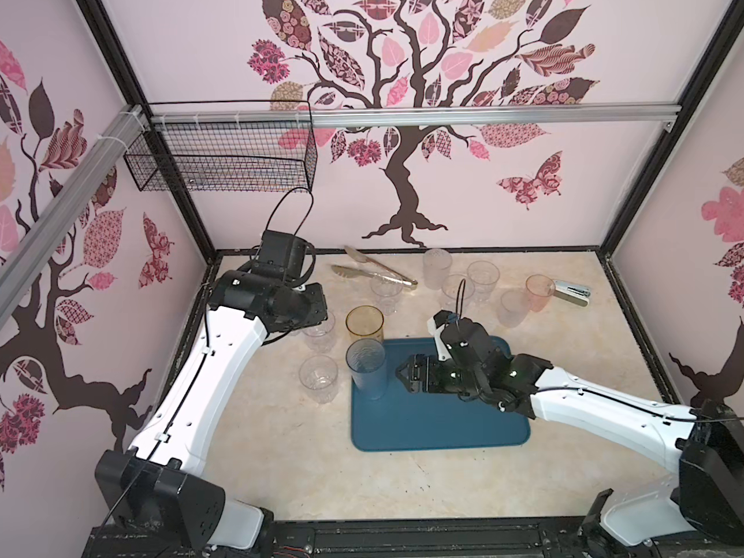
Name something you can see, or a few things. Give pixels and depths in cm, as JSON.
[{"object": "grey blue plastic cup", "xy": [365, 357], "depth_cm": 91.0}, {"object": "clear glass back tall", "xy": [437, 263], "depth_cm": 111.9}, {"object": "amber yellow tall glass", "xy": [363, 320], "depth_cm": 91.9}, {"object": "clear glass", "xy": [387, 293], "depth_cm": 112.0}, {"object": "metal serving tongs", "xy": [349, 272], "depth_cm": 116.9}, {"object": "black wire mesh basket", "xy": [271, 156], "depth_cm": 81.1}]
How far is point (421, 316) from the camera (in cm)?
109.3
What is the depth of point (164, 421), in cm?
42.6
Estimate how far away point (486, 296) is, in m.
1.094
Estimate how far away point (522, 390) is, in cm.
57.2
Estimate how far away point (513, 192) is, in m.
1.153
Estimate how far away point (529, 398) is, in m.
0.570
